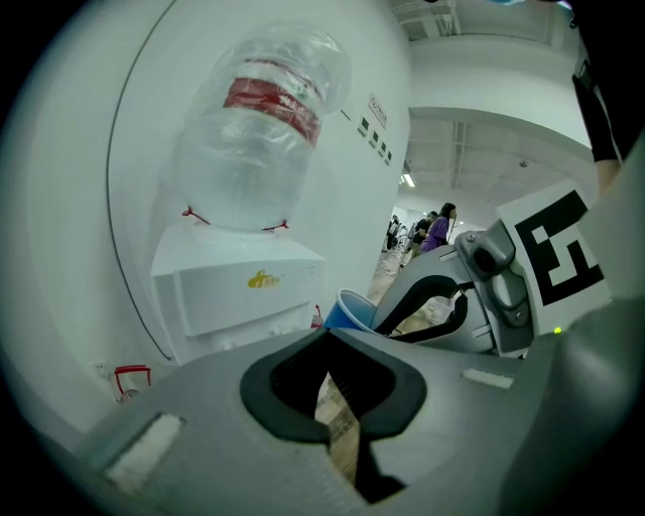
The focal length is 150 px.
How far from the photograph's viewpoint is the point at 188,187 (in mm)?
181

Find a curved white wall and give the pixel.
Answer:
(92, 152)

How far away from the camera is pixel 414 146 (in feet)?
10.196

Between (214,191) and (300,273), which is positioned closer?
(214,191)

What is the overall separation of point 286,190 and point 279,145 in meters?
0.079

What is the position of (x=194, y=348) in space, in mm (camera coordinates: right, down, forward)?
(-196, 138, 167)

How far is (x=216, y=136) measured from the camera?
0.149 metres

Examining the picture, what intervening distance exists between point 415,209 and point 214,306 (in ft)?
20.426

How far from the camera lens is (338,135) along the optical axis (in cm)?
56.3

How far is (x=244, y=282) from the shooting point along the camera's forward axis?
196 mm

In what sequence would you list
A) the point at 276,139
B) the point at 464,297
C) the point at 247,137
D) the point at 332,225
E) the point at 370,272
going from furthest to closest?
1. the point at 370,272
2. the point at 332,225
3. the point at 276,139
4. the point at 247,137
5. the point at 464,297

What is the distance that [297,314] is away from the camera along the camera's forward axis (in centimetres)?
34.8

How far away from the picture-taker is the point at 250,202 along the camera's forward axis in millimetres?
224

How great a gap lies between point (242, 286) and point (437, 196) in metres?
6.472

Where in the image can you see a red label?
[270,100]

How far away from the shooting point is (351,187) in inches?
29.66

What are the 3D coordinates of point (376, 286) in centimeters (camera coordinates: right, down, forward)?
(94.8, 54.6, 265.1)

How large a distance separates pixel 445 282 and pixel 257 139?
273mm

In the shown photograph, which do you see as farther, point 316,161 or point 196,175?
point 316,161
